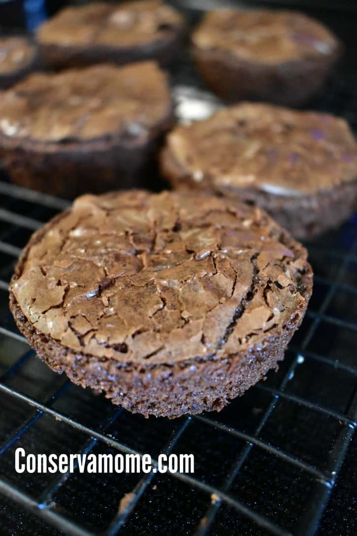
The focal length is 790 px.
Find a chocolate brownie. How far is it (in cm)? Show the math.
Position in the image: (162, 297)
Edge pixels: (10, 293), (306, 302)
Size in the image = √((306 - 10)² + (302 - 293)²) = 296 px
Real size ≈ 7.3 cm
Distance = focal length × real size / size in the image = 790 × 7.3 / 296 = 19.5 cm
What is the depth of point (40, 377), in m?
0.221
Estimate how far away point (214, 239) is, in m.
0.209
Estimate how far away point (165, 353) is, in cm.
18.3
